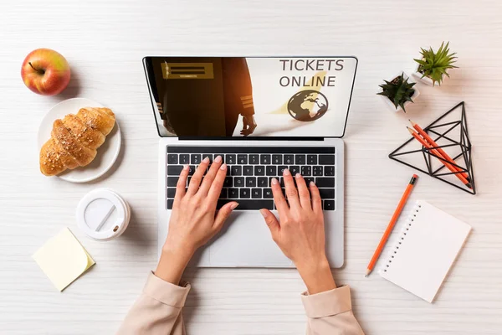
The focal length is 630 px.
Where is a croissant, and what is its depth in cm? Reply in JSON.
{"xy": [75, 140], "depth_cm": 99.2}
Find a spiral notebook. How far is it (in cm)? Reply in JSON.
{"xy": [425, 250], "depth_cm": 102.1}
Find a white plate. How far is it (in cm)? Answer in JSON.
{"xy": [103, 150], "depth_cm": 103.5}
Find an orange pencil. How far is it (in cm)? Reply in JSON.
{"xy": [391, 224], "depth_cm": 102.8}
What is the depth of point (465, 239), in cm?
102.5
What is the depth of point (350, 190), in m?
1.04
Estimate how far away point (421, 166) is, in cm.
103.8
